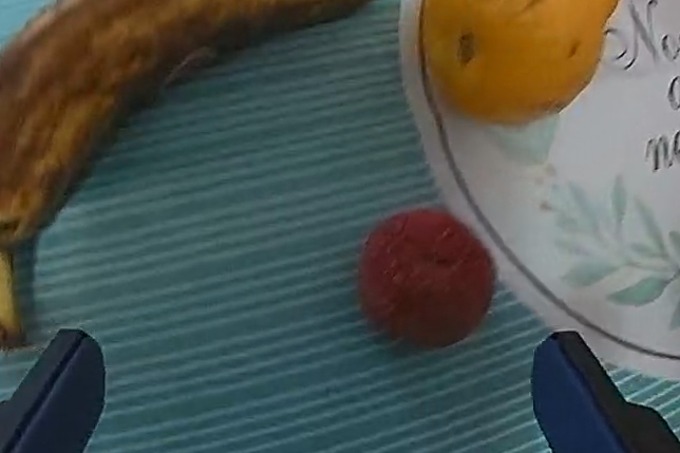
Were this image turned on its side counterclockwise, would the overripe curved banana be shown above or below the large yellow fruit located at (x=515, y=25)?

below

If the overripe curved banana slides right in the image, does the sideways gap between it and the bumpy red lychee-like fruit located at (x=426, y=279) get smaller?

yes

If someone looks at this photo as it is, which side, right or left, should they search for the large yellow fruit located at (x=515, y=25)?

right

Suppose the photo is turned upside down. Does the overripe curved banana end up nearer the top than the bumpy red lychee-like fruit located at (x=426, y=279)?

no

